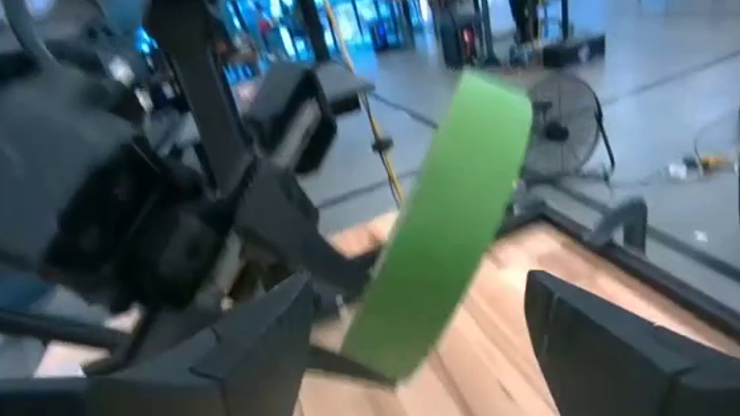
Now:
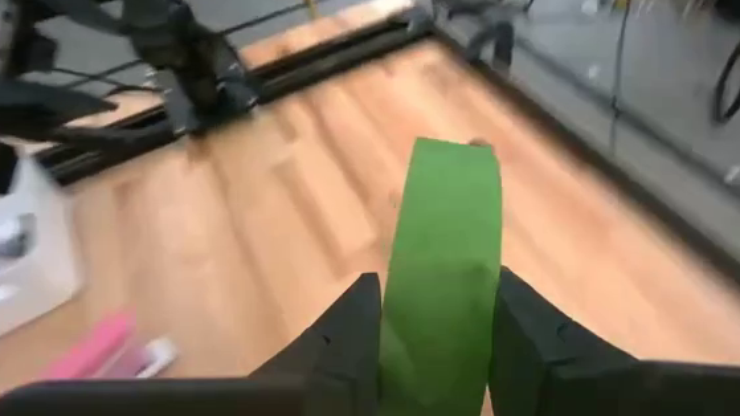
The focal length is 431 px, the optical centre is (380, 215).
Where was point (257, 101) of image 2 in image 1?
[343, 299]
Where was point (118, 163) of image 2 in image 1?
hidden
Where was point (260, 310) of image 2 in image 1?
out of view
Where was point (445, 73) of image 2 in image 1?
[570, 263]
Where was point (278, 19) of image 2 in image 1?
[360, 196]
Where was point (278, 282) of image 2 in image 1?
out of view
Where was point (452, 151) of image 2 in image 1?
moved
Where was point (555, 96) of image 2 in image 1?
[661, 264]
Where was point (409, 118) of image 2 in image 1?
hidden
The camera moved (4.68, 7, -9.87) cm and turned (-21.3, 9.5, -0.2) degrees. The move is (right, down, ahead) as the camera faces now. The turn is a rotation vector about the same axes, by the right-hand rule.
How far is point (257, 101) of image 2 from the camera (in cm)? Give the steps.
Match in image 1: (343, 299)
Lens distortion: small
Without the rotation = (343, 299) rotated by (21.3, -9.5, 0.2) degrees = (269, 136)
Disparity in y = 136 − 101 = 35 px
Pixels from centre = 136 − 215 = -79 px
Depth = (focal length × move down − pixels from centre × move ahead) / disparity = (431 × 7 − (-79) × (-9.87)) / 35 = (3017 − 779.73) / 35 = 2237.27 / 35 = 63.9 cm
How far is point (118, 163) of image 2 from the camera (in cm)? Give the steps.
Match in image 1: hidden, so can't triangulate
Depth by eye ≈ 60.7 cm
